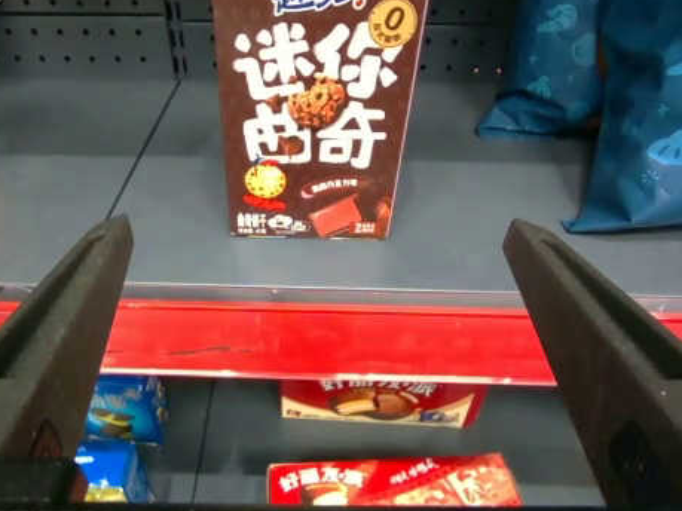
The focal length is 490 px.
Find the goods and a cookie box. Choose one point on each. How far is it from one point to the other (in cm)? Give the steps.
Goods: at (357, 404), depth: about 61.8 cm
Cookie box: at (312, 113), depth: about 24.7 cm
Gap across the image: about 28.0 cm
Depth gap = 61.8 - 24.7 = 37.1 cm
Straight-line distance = sqrt(gap across the image^2 + depth gap^2) = sqrt(28.0^2 + 37.1^2) = 46.5 cm
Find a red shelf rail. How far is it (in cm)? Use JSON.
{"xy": [305, 345], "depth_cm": 25.4}
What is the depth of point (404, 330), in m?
0.249
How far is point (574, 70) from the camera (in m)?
0.347
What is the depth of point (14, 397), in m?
0.071
